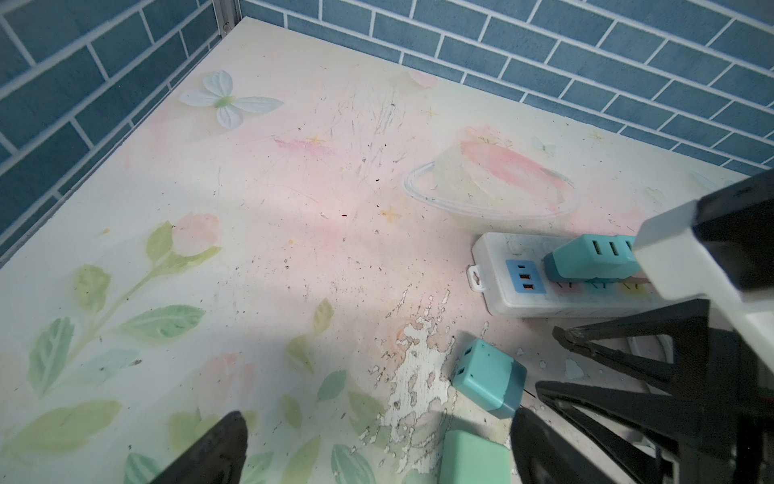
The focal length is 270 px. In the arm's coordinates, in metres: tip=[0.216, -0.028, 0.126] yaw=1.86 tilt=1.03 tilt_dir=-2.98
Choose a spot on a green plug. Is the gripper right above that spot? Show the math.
Green plug: pixel (473, 459)
Spot straight below the gripper: (336, 433)
Offset right in the picture ≈ 0.091 m
Offset up in the picture ≈ -0.016 m
Picture right, in the arm's axes = (cos(yaw), sin(yaw)) = (cos(1.86), sin(1.86)) = (-0.285, 0.958)
Picture up, in the arm's axes = (-sin(yaw), cos(yaw)) = (-0.958, -0.285)
Move = offset right · picture right + offset up · picture up = 0.091 · (-0.285, 0.958) + (-0.016) · (-0.958, -0.285) = (-0.011, 0.092) m
Goal = tip + move = (0.216, -0.028) + (-0.011, 0.092) = (0.205, 0.064) m
Length of the move = √((-0.011)² + 0.092²) = 0.093 m
Lined up (within 0.02 m)? 0.093 ≥ 0.02, so no
